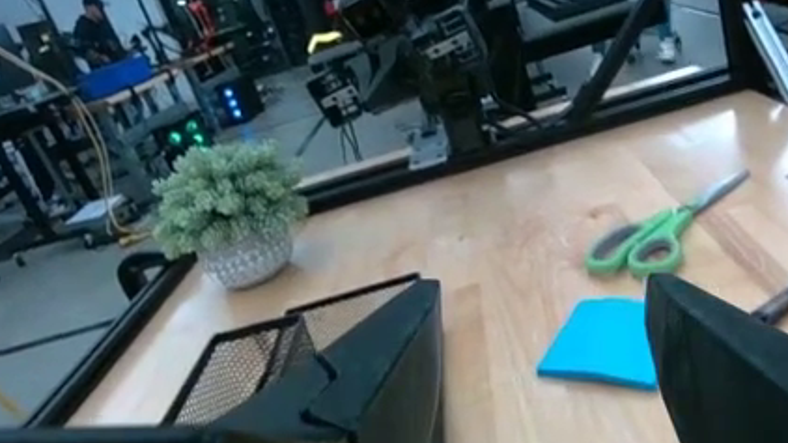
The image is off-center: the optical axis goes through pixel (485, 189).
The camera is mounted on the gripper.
<question>Give the green spiky plant's coordinates in the camera frame, in m, with axes x right, y down, z forward.</question>
<answer>-0.245, 0.006, 0.578</answer>
